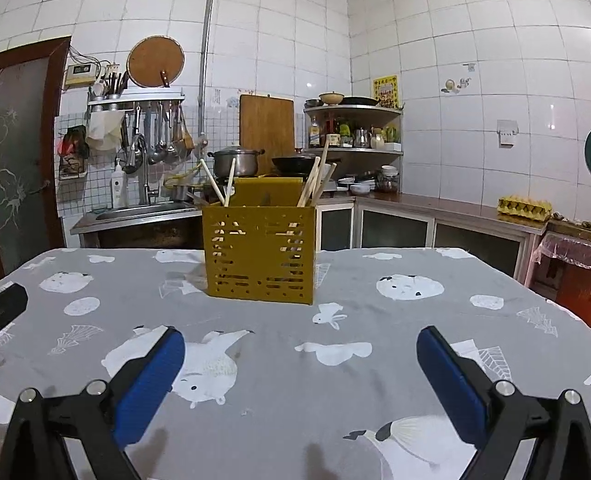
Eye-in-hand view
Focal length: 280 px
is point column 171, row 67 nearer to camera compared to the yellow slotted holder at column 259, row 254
nope
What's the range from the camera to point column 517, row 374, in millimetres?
193 mm
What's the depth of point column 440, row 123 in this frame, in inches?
65.8 in
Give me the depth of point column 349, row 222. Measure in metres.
1.728 m
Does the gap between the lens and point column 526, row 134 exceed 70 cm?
yep
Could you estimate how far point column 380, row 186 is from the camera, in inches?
80.8 in
